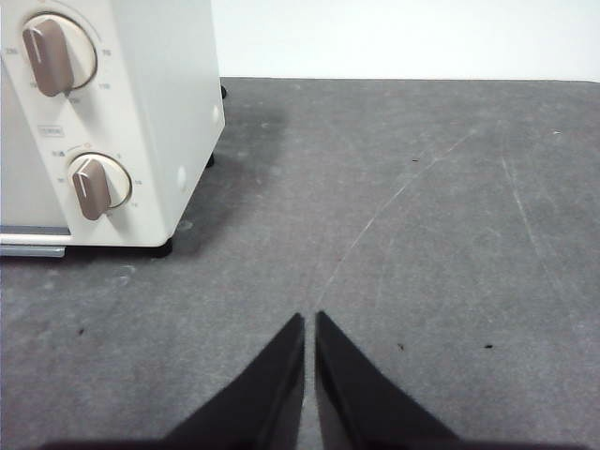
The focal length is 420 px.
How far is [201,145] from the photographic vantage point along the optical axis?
1.169 ft

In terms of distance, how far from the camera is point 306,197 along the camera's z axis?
0.39 meters

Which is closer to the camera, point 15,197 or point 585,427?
point 585,427

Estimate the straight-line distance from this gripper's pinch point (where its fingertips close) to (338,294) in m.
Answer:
0.17

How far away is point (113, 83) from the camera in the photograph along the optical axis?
0.22 meters

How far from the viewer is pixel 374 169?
1.440 ft

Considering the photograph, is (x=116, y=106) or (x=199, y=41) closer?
(x=116, y=106)

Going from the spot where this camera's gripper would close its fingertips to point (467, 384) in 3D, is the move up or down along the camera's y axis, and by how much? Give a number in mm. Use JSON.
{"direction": "down", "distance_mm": 60}

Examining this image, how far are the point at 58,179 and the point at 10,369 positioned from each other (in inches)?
4.44

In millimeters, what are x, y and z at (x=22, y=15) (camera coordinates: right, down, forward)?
(-138, -101, 204)

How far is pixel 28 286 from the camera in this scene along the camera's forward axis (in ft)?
0.96

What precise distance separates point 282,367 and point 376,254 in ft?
0.81

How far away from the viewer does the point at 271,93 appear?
0.63 meters

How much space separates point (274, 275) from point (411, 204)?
0.500ft

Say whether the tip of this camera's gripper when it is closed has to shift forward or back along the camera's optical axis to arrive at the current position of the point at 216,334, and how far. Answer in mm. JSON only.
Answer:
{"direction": "forward", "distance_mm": 139}

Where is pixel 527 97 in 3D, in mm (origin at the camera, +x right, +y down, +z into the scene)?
(322, -186, 623)

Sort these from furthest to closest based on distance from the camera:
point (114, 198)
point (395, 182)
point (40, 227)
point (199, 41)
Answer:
point (395, 182) > point (199, 41) > point (40, 227) > point (114, 198)

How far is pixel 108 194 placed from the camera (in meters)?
0.26

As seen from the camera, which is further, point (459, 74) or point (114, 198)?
point (459, 74)

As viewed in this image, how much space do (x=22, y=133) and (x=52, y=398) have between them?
14.9cm

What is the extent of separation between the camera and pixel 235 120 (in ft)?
1.78

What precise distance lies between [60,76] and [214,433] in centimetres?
20.6

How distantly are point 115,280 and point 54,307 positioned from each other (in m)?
0.04

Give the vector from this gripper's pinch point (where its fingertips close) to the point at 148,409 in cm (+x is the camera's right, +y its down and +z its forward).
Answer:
(-8.4, 6.7, 9.9)

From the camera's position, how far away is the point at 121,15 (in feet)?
0.69

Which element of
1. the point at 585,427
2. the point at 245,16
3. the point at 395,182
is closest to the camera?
the point at 585,427

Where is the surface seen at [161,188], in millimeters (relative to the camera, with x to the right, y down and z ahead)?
(-93, -22, 269)
